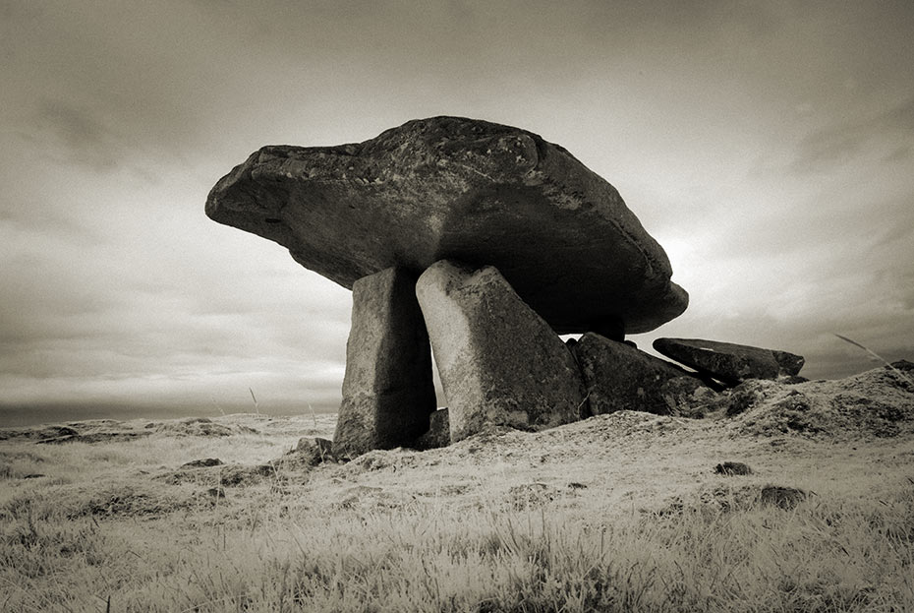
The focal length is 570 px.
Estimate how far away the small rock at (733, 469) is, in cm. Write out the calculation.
Edge pixels: (714, 468), (751, 468)
Real span ~ 24.4 cm
Apparent span = 751 - 714 = 37 px
Distance = focal length * real span / apparent span = 570 * 24.4 / 37 = 375.9 cm
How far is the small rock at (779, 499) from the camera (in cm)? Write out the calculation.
Edge pixels: (759, 492), (805, 499)
Real span ~ 24.1 cm
Apparent span = sqrt((805 - 759)**2 + (499 - 492)**2) = 47 px
Distance = focal length * real span / apparent span = 570 * 24.1 / 47 = 292.3 cm
